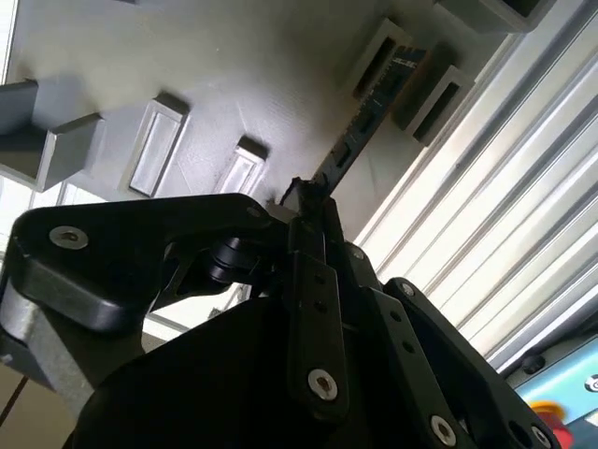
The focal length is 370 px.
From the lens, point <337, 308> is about 3 in away.
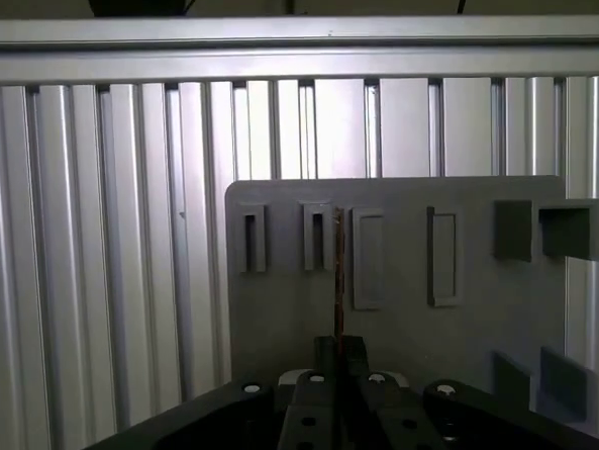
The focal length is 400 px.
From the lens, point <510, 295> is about 9 in away.
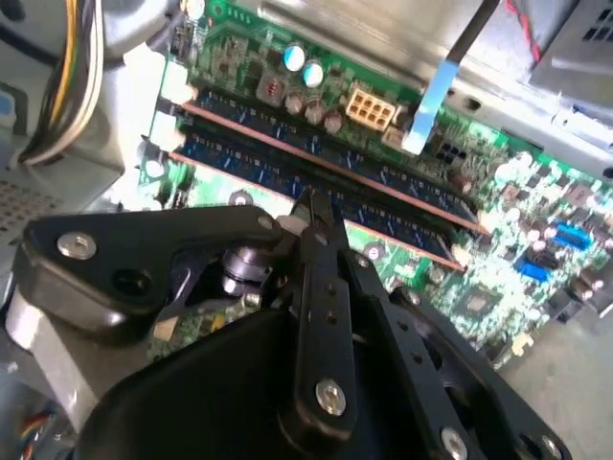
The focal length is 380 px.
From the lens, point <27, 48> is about 6 in away.
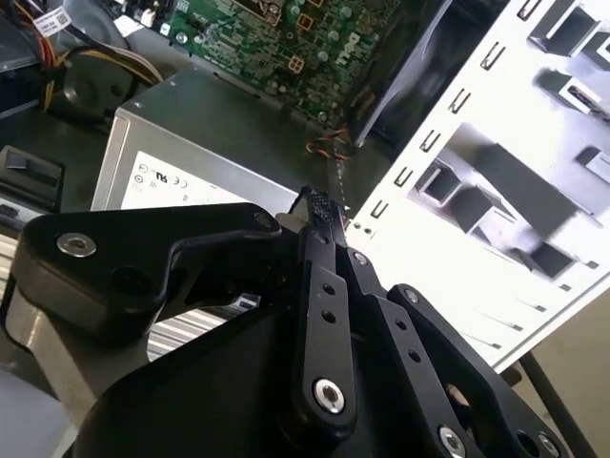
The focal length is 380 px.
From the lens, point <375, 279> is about 5 in away.
